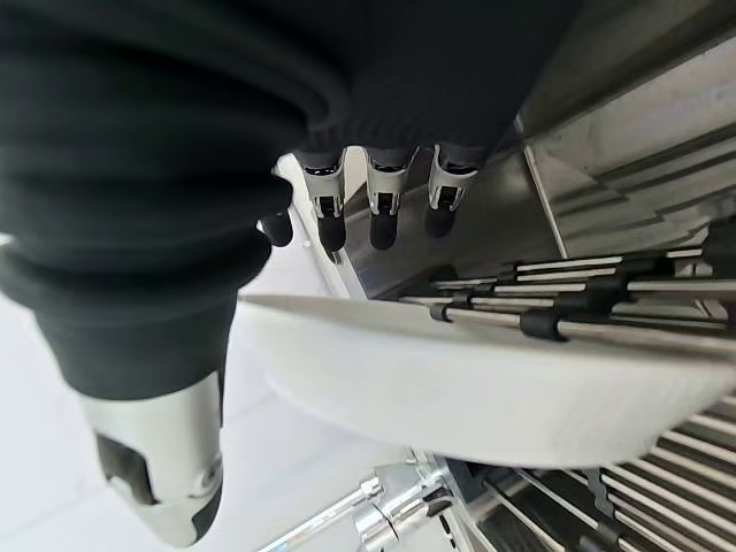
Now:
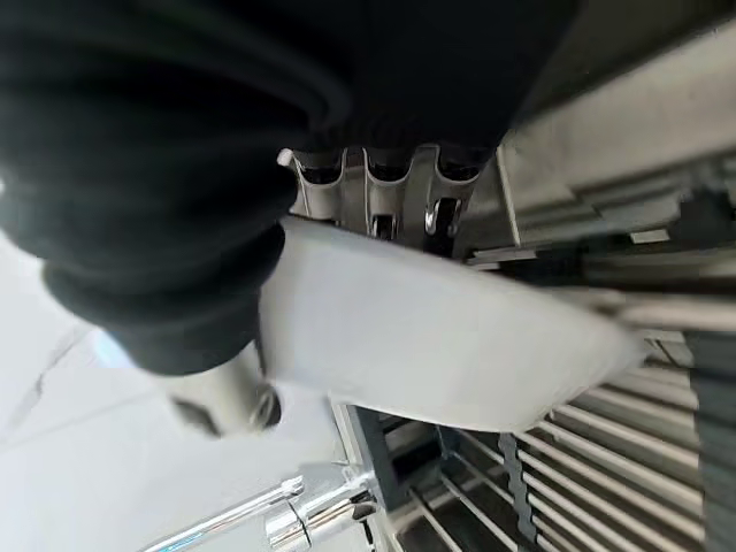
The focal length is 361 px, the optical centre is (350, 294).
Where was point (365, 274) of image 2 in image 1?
[436, 329]
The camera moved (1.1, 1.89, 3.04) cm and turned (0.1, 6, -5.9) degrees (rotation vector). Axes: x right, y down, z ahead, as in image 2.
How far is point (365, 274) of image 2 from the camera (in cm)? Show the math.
In image 1: (436, 329)
Lens distortion: small
Without the rotation = (436, 329) rotated by (-0.1, -6, 5.9) degrees = (393, 336)
Parallax in y = 336 - 274 = 62 px
Pixels from centre = 336 - 294 = 42 px
Depth = (focal length * move down - pixels from centre * move ahead) / parallax = (361 * 1.89 - 42 * 3.04) / 62 = (682.29 - 127.68) / 62 = 554.61 / 62 = 8.9 cm
